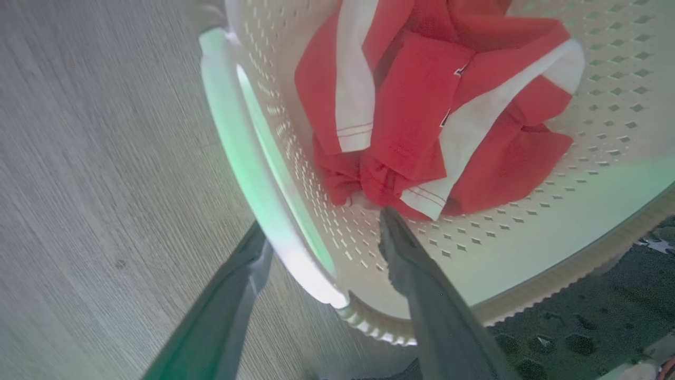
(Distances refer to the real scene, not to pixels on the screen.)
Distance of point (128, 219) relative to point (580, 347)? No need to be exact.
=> 47 centimetres
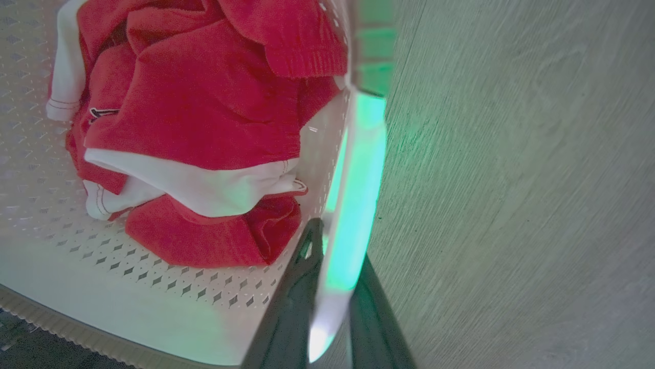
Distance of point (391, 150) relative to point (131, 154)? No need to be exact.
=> 19 centimetres
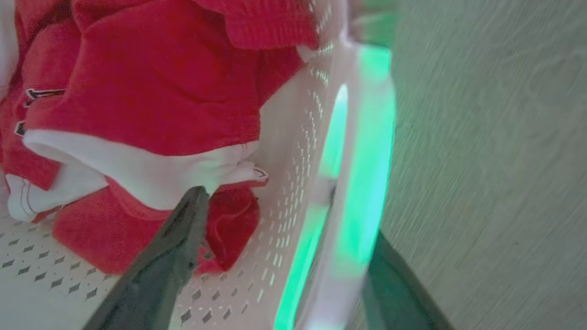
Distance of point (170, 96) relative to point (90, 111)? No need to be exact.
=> 4 centimetres
